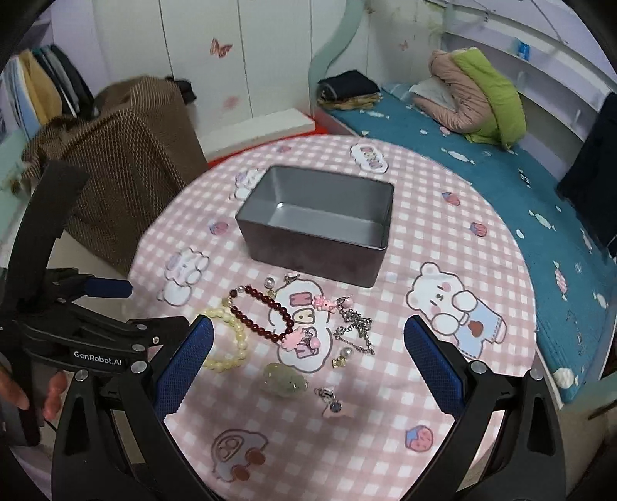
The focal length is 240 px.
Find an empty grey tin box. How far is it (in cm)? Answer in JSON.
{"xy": [319, 223], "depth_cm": 29.3}
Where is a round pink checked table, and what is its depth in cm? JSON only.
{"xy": [443, 239], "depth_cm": 27.1}
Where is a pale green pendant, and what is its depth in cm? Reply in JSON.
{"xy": [283, 379], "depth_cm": 19.1}
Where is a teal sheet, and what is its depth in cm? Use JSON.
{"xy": [501, 185], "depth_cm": 75.7}
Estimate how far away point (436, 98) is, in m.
1.02
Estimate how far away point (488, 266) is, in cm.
24.1
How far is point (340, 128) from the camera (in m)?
1.11
